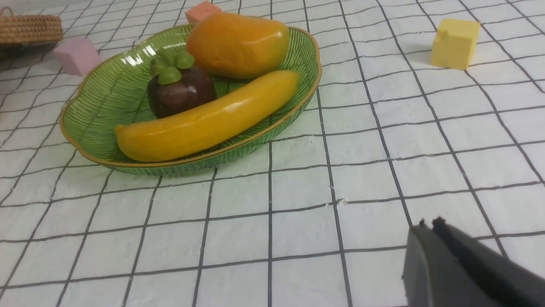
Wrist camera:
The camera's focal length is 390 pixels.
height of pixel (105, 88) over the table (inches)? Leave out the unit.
0.8
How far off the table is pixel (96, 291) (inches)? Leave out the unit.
0.0
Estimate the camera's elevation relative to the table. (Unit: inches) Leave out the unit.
8.7
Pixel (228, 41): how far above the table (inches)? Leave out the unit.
2.1
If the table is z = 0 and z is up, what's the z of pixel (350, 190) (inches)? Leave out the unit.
0.0
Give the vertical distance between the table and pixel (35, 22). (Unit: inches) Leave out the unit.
2.4
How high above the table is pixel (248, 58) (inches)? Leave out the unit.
1.6
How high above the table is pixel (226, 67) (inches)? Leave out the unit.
1.2
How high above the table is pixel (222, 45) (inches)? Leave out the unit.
2.0
